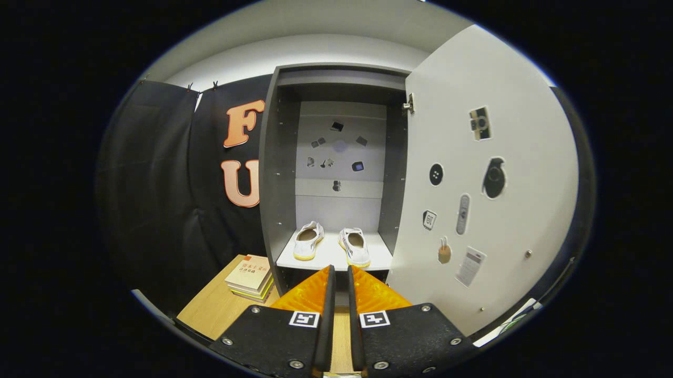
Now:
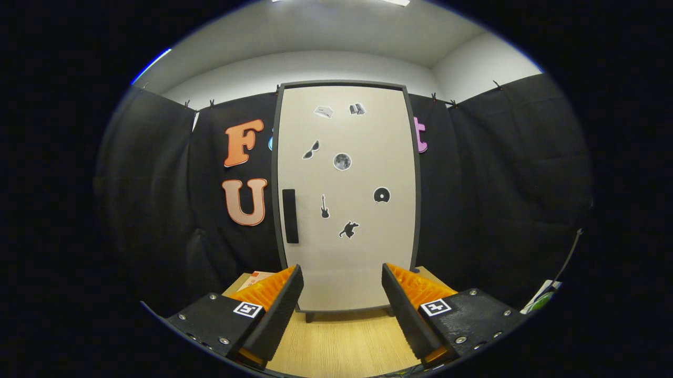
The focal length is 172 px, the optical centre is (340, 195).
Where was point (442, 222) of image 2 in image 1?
hidden
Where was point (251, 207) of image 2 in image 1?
[248, 188]
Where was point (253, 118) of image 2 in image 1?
[255, 99]
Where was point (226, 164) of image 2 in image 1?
[226, 144]
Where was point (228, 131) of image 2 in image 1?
[229, 111]
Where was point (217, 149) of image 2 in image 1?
[218, 130]
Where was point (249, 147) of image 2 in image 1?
[249, 127]
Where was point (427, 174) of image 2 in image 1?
hidden
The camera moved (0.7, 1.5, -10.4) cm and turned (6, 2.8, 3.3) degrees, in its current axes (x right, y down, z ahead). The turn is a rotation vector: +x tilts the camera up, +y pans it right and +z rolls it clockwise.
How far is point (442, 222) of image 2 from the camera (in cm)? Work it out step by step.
Same point in image 1: hidden, so can't triangulate
Depth by eye ≈ 100.9 cm
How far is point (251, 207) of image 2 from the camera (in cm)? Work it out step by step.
Same point in image 1: (248, 188)
Lens distortion: too large to triangulate
Depth by eye ≈ 88.6 cm
